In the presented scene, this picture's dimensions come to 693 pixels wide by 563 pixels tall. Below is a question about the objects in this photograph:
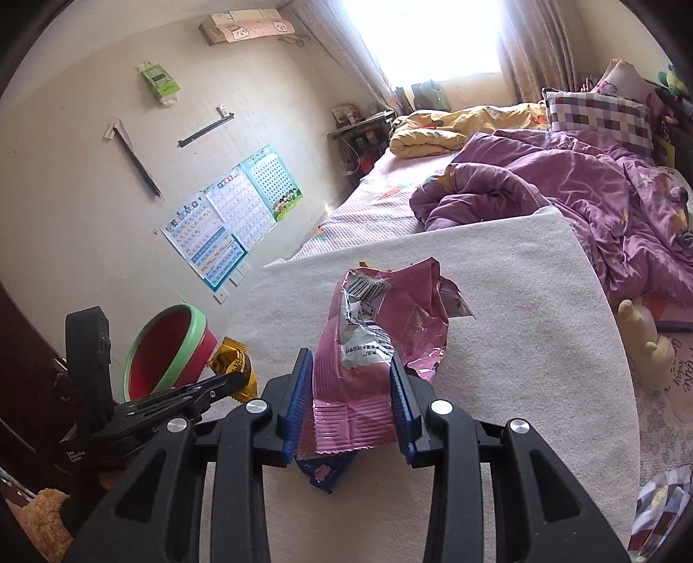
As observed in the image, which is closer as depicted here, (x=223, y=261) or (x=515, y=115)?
(x=515, y=115)

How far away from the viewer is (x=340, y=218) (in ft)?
4.255

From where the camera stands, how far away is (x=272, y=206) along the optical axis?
2.004 metres

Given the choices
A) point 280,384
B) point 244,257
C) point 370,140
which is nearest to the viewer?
point 280,384

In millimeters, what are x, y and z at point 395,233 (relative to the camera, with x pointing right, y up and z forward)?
(193, 234, 1042)

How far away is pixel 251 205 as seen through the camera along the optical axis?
1.838m

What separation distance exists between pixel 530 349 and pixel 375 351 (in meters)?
0.172

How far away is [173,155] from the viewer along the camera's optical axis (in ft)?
4.193

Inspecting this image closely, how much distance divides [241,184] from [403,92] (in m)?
1.851

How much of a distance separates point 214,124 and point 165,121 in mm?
396

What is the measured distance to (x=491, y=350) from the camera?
21.2 centimetres

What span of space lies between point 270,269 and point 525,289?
434 mm

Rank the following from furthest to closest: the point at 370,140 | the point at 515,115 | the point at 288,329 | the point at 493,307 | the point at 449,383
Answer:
the point at 370,140, the point at 515,115, the point at 288,329, the point at 493,307, the point at 449,383

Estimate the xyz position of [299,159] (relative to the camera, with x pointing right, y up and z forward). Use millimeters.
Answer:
(-430, 1206, 2195)

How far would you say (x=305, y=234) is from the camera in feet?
7.598

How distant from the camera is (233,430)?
63 millimetres

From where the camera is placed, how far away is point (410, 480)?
163mm

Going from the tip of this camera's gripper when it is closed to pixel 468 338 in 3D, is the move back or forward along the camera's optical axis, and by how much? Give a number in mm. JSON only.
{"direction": "forward", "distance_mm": 104}

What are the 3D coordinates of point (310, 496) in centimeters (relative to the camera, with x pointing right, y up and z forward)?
(-3.2, -17.9, 18.0)

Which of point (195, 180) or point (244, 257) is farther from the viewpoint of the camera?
point (244, 257)

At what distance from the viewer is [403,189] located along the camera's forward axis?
1281 millimetres

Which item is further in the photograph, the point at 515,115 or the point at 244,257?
the point at 244,257

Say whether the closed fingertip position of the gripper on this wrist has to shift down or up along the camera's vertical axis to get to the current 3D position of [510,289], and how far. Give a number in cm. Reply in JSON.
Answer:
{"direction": "up", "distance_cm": 3.8}

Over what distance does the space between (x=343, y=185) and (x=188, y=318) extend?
2569mm

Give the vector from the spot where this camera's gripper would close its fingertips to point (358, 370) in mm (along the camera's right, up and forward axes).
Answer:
(4, 2, -18)

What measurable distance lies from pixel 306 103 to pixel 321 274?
260.0 cm

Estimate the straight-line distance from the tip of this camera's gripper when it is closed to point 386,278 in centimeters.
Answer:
5.8
